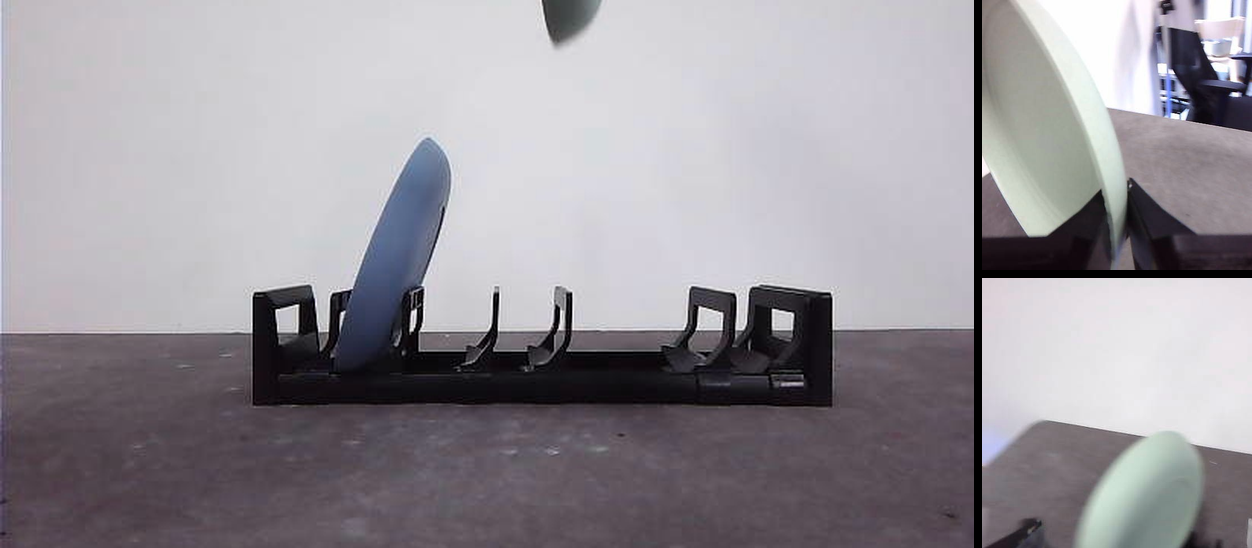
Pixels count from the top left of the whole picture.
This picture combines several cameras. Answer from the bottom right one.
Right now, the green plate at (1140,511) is 0.229 m from the gripper tips.
